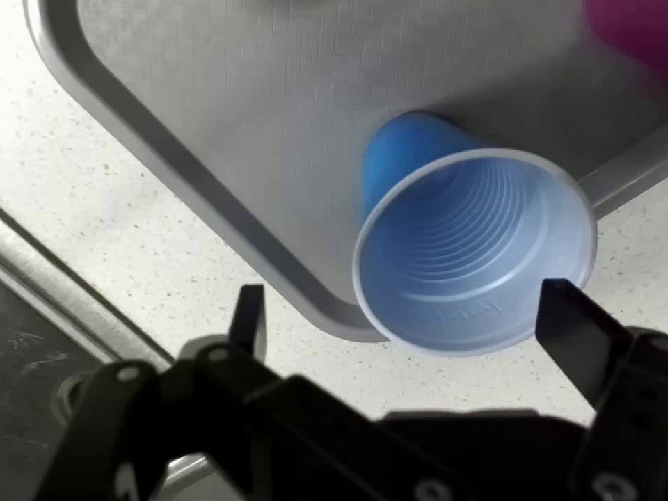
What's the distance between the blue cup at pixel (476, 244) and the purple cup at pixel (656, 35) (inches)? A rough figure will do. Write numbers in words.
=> six inches
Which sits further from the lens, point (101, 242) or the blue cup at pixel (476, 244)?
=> point (101, 242)
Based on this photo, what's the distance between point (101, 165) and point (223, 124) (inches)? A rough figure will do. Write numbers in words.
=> three inches
